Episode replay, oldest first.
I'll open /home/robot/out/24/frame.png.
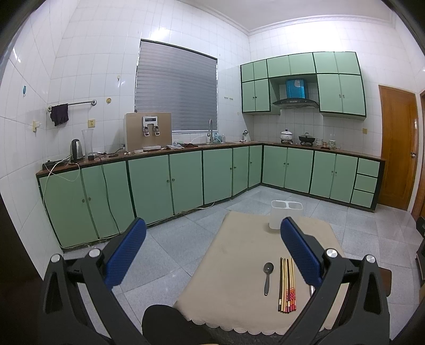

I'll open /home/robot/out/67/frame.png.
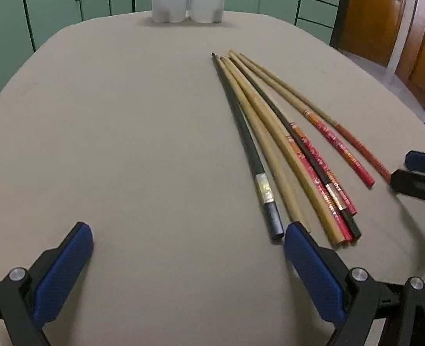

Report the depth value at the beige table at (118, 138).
16 cm
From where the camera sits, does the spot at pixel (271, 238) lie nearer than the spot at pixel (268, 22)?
yes
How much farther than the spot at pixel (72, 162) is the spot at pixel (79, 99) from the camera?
5 cm
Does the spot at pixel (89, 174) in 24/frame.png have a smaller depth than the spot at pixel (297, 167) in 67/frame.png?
no
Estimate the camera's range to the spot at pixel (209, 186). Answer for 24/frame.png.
208 cm
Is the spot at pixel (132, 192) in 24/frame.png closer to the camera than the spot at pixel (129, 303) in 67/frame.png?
no
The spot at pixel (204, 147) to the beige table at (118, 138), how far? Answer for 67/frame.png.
6 cm
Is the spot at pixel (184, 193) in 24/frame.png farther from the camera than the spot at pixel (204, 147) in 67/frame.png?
yes
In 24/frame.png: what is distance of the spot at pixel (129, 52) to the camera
145 cm
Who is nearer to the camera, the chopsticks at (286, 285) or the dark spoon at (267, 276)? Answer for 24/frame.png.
the chopsticks
